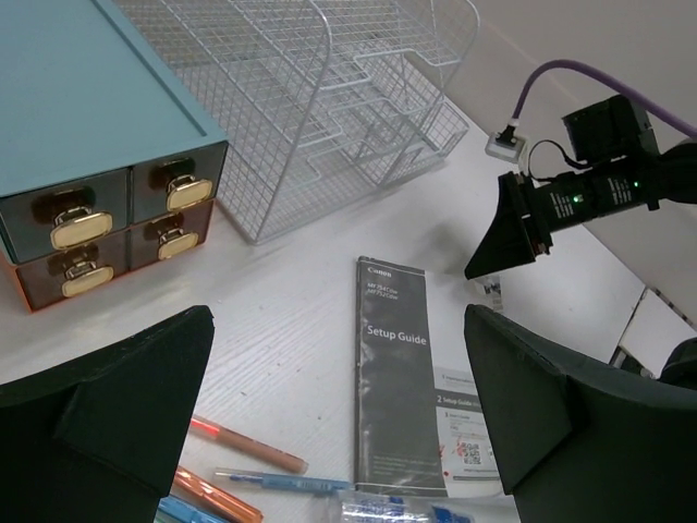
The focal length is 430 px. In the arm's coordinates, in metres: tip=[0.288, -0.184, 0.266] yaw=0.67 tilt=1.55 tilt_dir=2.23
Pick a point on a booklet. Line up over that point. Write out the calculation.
Booklet: at (390, 372)
Going straight down, the gripper lands at: (226, 471)
Error right in the image ≈ 0.148 m
Error up in the image ≈ 0.107 m
Image right, in the arm's axes = (cos(yaw), sin(yaw)) = (cos(0.67), sin(0.67)) = (0.784, 0.621)
Image up, in the arm's axes = (-sin(yaw), cos(yaw)) = (-0.621, 0.784)
Move = error right × image right + error up × image up = 0.148 × (0.784, 0.621) + 0.107 × (-0.621, 0.784) = (0.050, 0.176) m
New position = tip + move = (0.288, -0.184) + (0.050, 0.176) = (0.338, -0.008) m
Length of the move = √(0.050² + 0.176²) = 0.183 m
Lined up before moving (within 0.02 m)? 0.183 ≥ 0.02, so no
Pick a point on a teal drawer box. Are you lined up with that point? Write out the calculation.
Teal drawer box: at (77, 131)
Going straight down, the gripper lands at: (226, 471)
Error right in the image ≈ -0.152 m
Error up in the image ≈ 0.171 m
Image right, in the arm's axes = (cos(yaw), sin(yaw)) = (cos(0.67), sin(0.67)) = (0.784, 0.621)
Image up, in the arm's axes = (-sin(yaw), cos(yaw)) = (-0.621, 0.784)
Move = error right × image right + error up × image up = -0.152 × (0.784, 0.621) + 0.171 × (-0.621, 0.784) = (-0.225, 0.040) m
New position = tip + move = (0.288, -0.184) + (-0.225, 0.040) = (0.063, -0.144) m
Length of the move = √((-0.225)² + 0.040²) = 0.229 m
Lined up (within 0.02 m)? 0.229 ≥ 0.02, so no
